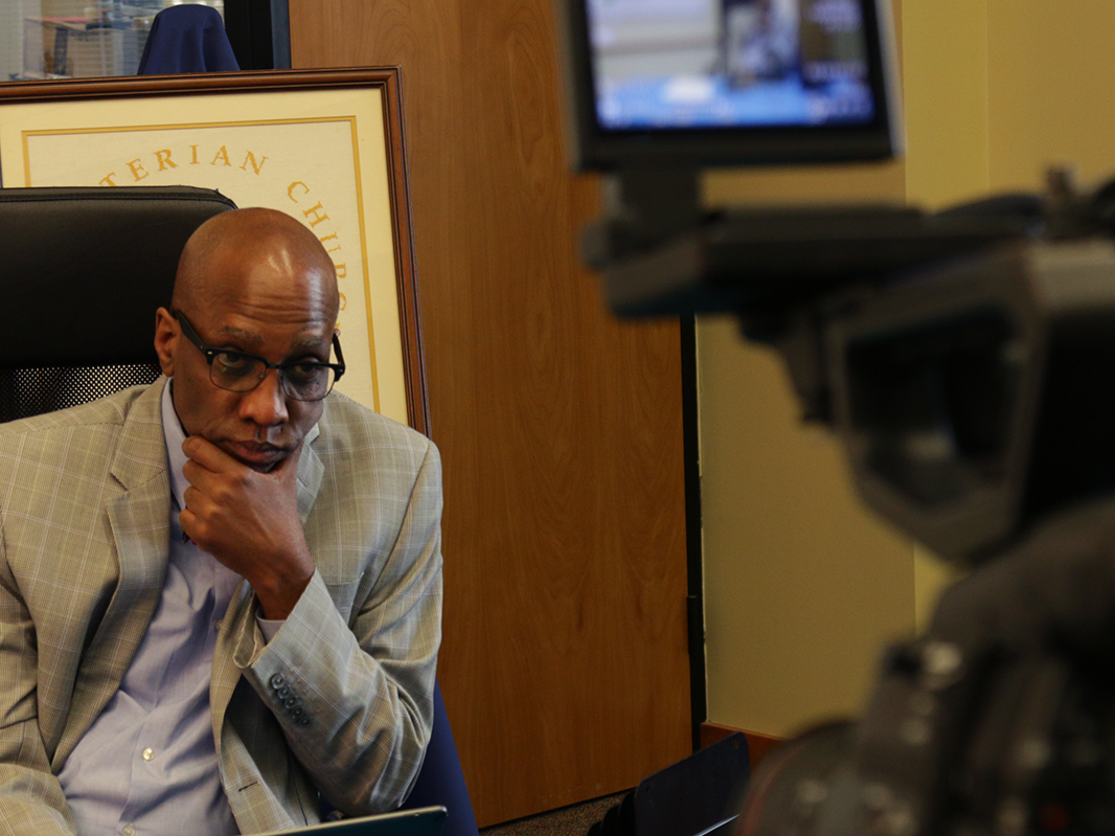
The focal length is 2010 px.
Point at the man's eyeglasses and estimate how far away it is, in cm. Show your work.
Pixel: (257, 368)
Edge pixels: (184, 336), (336, 380)
Apparent span = √((336 − 184)² + (380 − 336)²) = 158 px
Actual span ≈ 13.2 cm
Depth = focal length × actual span / apparent span = 2010 × 13.2 / 158 = 167.9 cm
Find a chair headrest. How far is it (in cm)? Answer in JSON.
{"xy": [6, 277], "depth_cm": 167.8}
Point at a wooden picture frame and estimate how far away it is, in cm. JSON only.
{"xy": [251, 166], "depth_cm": 215.0}
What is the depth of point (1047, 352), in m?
0.803
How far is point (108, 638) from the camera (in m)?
1.673
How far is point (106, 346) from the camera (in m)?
1.738
